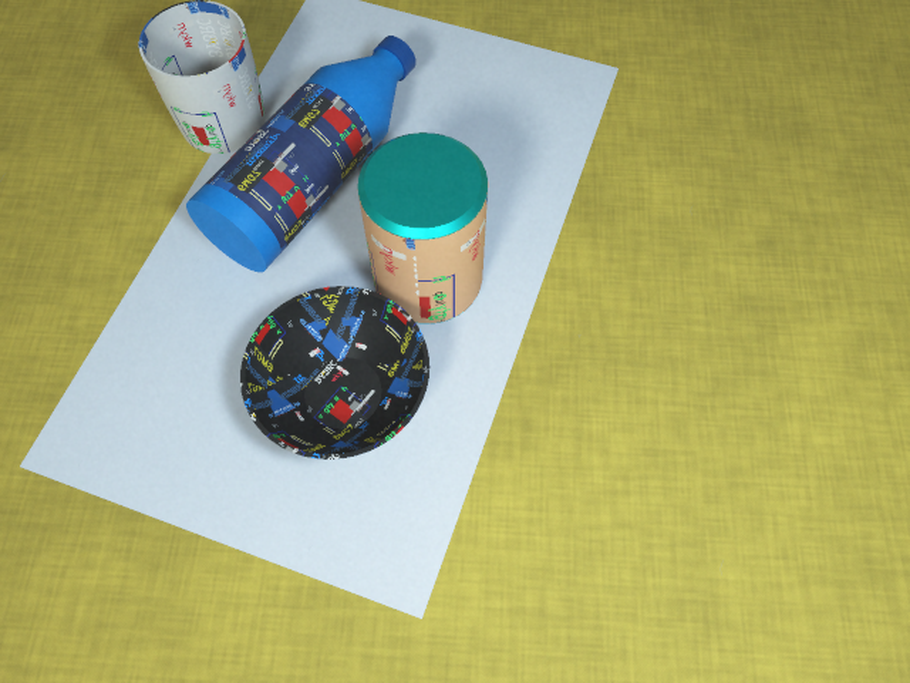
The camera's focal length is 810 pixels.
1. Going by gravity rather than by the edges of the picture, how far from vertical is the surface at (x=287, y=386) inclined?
43°
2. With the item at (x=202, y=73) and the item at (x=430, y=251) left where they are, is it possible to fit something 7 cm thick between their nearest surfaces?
yes
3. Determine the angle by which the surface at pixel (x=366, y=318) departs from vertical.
37°
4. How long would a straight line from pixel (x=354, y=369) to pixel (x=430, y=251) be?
11 cm
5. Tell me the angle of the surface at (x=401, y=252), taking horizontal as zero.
90°
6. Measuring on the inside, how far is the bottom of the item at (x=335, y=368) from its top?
4 cm
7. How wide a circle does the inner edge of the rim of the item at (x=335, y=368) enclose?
11 cm
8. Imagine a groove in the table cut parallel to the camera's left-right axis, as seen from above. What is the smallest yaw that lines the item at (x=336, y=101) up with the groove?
56°
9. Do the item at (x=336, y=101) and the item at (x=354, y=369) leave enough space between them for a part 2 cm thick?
yes
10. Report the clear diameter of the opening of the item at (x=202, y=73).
7 cm
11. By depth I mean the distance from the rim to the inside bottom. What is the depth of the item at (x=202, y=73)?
8 cm
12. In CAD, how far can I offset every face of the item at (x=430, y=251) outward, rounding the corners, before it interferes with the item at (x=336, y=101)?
5 cm
